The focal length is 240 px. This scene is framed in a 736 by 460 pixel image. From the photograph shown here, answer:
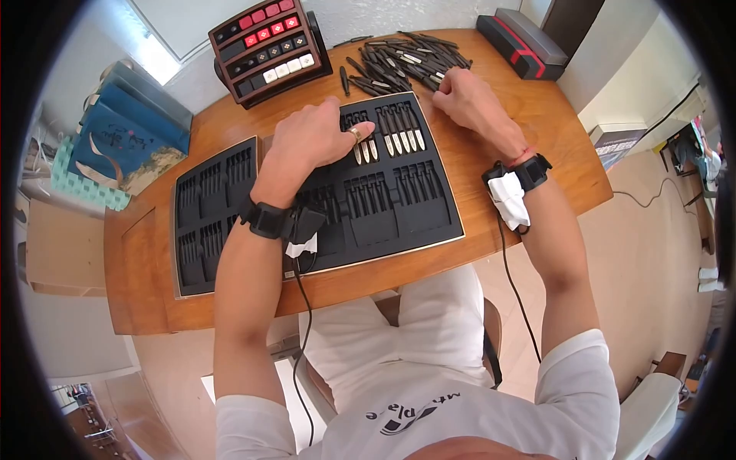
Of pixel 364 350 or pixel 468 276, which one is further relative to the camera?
pixel 468 276

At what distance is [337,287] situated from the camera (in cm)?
31.0

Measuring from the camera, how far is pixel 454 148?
12.96 inches

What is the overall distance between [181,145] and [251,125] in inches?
7.80

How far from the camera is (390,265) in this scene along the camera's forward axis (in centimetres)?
30.9

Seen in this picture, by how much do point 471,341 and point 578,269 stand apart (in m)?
0.296

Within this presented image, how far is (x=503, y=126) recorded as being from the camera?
0.243 meters

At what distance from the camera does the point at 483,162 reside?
12.93 inches

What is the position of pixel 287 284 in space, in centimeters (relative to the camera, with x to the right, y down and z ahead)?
(-12.3, 7.7, 30.6)

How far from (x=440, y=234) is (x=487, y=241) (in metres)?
0.077

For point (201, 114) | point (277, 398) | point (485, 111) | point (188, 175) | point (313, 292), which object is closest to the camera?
point (277, 398)

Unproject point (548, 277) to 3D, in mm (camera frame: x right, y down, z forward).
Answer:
(241, 67, 259)

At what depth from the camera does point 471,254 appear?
0.306 meters

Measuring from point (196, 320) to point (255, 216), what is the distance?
1.039 ft

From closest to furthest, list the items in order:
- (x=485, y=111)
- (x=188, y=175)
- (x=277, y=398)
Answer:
1. (x=277, y=398)
2. (x=485, y=111)
3. (x=188, y=175)

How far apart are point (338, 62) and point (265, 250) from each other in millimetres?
385

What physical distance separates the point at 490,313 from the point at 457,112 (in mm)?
488

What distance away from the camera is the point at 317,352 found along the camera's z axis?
1.598 feet

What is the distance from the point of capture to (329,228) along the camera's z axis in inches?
12.26

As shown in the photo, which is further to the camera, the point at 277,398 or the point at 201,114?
the point at 201,114

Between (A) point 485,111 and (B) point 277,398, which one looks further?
(A) point 485,111

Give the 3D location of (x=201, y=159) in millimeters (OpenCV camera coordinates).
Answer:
(-369, -148, 378)

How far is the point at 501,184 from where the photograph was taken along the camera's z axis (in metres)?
0.252
